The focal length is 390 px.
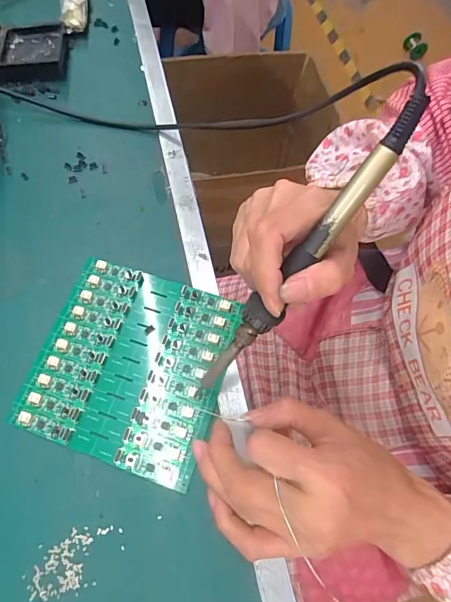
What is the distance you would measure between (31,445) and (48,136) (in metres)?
0.288

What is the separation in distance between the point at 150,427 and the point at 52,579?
0.105 meters

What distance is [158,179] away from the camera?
1.180 feet

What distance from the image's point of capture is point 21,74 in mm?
390

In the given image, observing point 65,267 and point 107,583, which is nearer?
point 107,583

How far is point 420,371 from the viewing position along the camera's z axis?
301 millimetres

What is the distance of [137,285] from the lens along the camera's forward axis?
0.306 meters

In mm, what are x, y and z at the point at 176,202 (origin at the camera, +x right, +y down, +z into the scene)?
(-45, -87, 346)

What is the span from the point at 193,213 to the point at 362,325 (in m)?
0.208

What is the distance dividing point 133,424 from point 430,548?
0.645ft

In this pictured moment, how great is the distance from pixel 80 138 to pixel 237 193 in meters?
0.434

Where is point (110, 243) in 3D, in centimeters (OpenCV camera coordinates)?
(-9.9, -4.9, 32.6)

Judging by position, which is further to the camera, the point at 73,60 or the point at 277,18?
the point at 277,18

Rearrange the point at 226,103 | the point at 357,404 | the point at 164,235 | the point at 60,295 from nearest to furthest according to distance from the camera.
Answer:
the point at 60,295 < the point at 164,235 < the point at 357,404 < the point at 226,103

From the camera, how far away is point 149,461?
0.836 ft

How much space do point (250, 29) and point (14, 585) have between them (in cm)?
119.4

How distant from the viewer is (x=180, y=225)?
0.343 m

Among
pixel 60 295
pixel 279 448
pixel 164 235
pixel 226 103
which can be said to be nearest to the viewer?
pixel 279 448

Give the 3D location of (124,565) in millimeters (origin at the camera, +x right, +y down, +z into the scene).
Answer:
(-63, 162, 232)

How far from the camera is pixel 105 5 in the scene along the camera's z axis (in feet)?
1.515

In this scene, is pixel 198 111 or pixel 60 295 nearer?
pixel 60 295

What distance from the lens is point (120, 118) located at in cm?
38.5

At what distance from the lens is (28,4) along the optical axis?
0.464 metres
